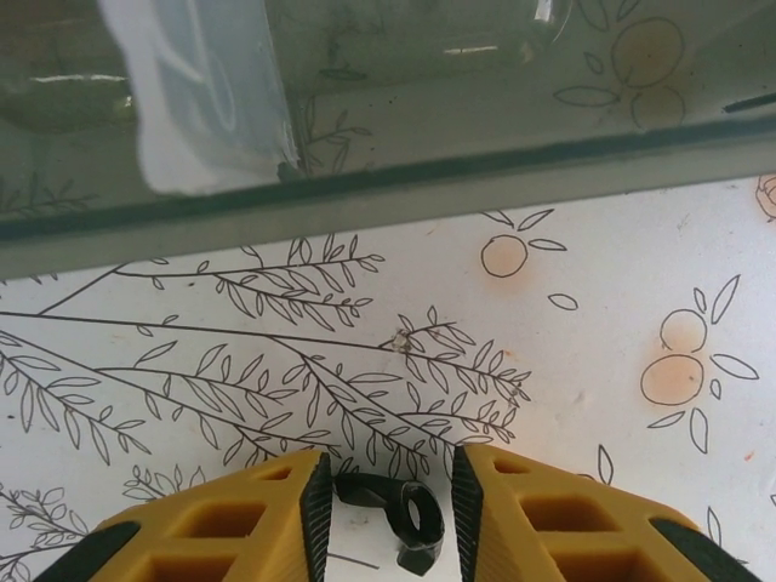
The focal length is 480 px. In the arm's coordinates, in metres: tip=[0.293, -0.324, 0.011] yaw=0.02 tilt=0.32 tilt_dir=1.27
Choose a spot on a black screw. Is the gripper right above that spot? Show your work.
Black screw: pixel (363, 492)
Where the gripper would land: (392, 469)
Offset right in the picture ≈ -0.006 m
Offset up in the picture ≈ -0.004 m
Picture right, in the arm's axes = (cos(yaw), sin(yaw)) = (cos(0.02), sin(0.02)) = (1.000, 0.020)
Picture up, in the arm's axes = (-sin(yaw), cos(yaw)) = (-0.020, 1.000)
Move = offset right × picture right + offset up × picture up = -0.006 × (1.000, 0.020) + (-0.004) × (-0.020, 1.000) = (-0.006, -0.004) m
Goal = tip + move = (0.293, -0.324) + (-0.006, -0.004) = (0.287, -0.328) m
Length of the move = √((-0.006)² + (-0.004)²) = 0.007 m
Lined up (within 0.02 m)? 0.007 < 0.02, so yes
